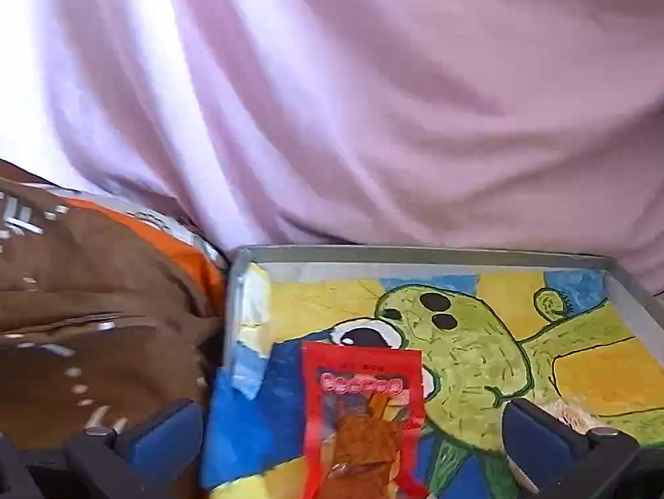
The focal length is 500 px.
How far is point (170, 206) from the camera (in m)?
0.359
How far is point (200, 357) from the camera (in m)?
0.261
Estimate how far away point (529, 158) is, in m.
0.387
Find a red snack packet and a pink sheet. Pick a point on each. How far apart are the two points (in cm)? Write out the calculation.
Red snack packet: pixel (363, 395), depth ~ 30.3 cm
Pink sheet: pixel (367, 34), depth ~ 35.3 cm
Difference in the image plane ~ 26.2 cm
Depth difference = 35.3 - 30.3 = 5.0 cm
Straight-line distance = sqrt(difference in the image plane**2 + depth difference**2) = sqrt(26.2**2 + 5.0**2) = 26.7 cm
